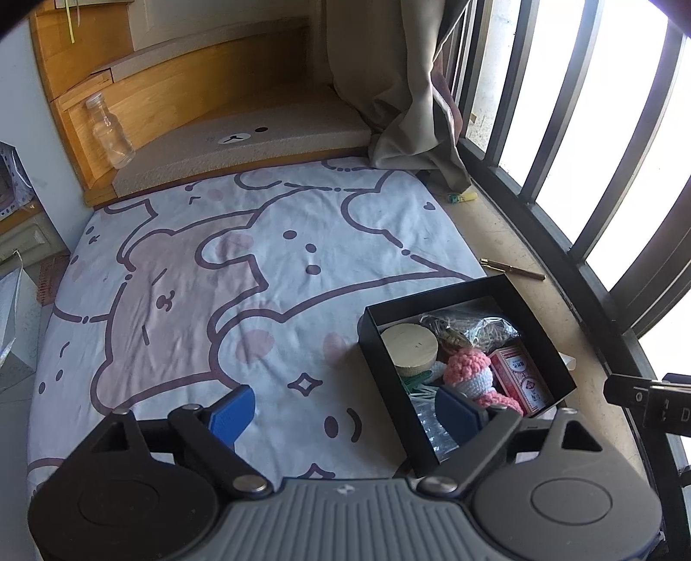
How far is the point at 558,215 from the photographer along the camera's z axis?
44.4 centimetres

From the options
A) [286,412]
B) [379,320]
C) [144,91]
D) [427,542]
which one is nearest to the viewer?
[427,542]

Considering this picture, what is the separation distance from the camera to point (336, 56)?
23.04 inches

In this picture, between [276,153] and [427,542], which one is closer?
[427,542]

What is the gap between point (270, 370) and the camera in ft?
1.131

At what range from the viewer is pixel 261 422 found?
31.1 cm

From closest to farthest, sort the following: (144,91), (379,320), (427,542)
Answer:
(427,542), (379,320), (144,91)

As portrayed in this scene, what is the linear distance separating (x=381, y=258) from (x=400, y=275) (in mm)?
40

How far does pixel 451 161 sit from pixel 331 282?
0.397m

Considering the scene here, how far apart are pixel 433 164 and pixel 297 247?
0.361m

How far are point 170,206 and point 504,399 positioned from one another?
2.013 feet

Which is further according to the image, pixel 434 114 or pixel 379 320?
pixel 434 114

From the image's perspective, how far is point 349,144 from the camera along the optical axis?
0.589 metres

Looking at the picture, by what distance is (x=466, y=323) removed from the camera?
0.347 meters

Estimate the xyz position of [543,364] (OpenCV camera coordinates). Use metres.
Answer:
(0.236, 0.059, 0.328)

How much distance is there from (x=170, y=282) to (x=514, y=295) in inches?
18.07

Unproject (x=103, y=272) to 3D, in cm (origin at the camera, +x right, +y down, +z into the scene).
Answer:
(-39.8, -7.0, 42.0)

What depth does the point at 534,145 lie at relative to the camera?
17.02 inches

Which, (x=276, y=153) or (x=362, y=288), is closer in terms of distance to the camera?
(x=362, y=288)

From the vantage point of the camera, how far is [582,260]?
1.287 ft

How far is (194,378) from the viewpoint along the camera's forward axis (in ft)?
1.092

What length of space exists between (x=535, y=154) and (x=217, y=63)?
0.762m

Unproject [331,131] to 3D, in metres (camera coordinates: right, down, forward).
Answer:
(-0.027, -0.361, 0.561)
